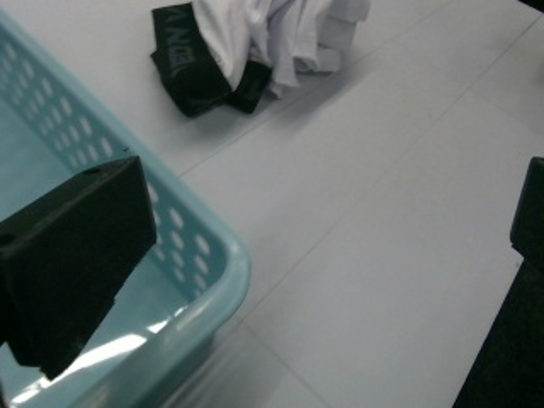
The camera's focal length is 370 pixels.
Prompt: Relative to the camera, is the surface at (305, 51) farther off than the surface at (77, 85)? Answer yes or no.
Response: yes

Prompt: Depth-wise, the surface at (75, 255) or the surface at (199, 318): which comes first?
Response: the surface at (75, 255)

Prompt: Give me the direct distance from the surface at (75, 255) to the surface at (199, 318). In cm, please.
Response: roughly 4.9 cm

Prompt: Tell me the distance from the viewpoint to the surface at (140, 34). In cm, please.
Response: roughly 31.6 cm

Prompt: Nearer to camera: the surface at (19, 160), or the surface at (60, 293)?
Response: the surface at (60, 293)

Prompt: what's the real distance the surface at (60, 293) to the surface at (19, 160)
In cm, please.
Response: roughly 19.9 cm

